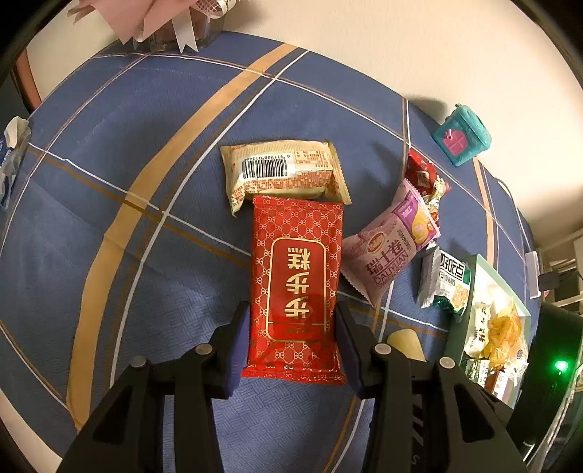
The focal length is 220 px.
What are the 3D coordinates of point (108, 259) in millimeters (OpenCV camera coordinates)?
(-140, 8, 131)

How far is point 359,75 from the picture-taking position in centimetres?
28.3

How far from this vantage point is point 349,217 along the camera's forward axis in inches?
7.51

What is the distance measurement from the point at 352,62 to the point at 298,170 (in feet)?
1.05

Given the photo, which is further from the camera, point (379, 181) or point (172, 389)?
point (379, 181)

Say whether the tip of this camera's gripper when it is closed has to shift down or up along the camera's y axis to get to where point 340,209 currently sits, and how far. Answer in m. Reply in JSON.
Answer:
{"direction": "up", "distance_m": 0.060}

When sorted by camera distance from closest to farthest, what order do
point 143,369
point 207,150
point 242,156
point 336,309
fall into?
1. point 143,369
2. point 336,309
3. point 242,156
4. point 207,150

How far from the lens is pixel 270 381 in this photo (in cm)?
14.0

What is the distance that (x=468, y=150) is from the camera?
0.24 meters

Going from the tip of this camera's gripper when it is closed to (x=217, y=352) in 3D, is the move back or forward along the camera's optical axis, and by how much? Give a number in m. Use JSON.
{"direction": "back", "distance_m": 0.054}

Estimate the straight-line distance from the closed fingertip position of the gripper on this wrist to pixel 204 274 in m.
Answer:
0.07

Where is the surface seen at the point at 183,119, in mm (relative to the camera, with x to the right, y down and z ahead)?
(-107, -130, 178)

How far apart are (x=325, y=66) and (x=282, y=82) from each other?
4.48 inches

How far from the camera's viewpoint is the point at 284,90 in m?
0.22

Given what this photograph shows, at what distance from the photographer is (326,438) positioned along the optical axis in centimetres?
13.3

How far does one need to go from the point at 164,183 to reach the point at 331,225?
137mm

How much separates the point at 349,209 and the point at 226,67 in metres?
0.25

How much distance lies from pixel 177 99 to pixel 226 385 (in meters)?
0.27

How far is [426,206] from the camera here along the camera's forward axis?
6.96 inches

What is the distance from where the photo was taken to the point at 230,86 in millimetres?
205

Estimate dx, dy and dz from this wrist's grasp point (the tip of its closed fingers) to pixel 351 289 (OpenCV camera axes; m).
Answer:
(0.049, -0.003, 0.043)

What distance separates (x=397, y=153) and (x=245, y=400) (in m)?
0.30

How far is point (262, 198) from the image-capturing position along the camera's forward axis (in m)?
0.14

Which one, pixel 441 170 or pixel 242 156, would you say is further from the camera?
pixel 441 170

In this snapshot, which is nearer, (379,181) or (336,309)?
(336,309)

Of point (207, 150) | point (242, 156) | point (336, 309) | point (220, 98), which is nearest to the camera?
point (336, 309)

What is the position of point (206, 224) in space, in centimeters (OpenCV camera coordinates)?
(-6.3, -1.9, 15.8)
